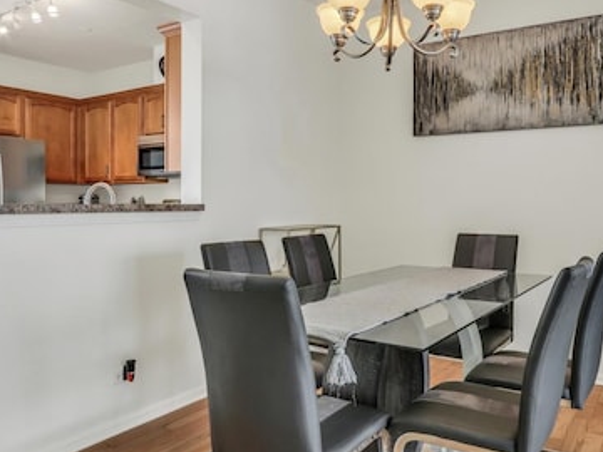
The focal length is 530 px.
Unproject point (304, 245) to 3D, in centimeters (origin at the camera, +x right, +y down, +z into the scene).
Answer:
(3, 10, 305)

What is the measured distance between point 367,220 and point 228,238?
3.83 ft

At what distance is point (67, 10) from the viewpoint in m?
4.00

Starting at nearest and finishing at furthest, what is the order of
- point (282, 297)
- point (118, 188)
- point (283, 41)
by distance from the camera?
point (282, 297)
point (283, 41)
point (118, 188)

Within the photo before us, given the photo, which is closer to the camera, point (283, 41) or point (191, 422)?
point (191, 422)

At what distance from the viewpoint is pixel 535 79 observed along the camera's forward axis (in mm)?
3133

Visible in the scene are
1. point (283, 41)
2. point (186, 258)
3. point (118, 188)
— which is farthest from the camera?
point (118, 188)

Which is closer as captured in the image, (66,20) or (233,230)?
(233,230)

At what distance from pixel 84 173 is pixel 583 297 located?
16.9 ft

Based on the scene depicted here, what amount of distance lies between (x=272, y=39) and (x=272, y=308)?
263cm

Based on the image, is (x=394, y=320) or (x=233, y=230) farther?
(x=233, y=230)

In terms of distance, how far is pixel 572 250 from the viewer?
3.12 m

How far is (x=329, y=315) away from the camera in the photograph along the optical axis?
1.87m

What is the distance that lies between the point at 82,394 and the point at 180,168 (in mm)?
1297

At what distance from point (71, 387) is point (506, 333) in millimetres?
2090

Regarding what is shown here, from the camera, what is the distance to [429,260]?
370 cm

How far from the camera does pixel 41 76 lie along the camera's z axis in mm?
5556

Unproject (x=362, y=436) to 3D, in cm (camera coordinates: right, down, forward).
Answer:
(19, 61, 160)

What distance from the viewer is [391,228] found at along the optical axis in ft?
12.7

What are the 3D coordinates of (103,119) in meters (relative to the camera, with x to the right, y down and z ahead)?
(-1.90, -1.05, 5.45)

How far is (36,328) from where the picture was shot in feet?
8.08

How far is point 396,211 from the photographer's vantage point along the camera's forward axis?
12.6 ft

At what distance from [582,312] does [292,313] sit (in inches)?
42.8
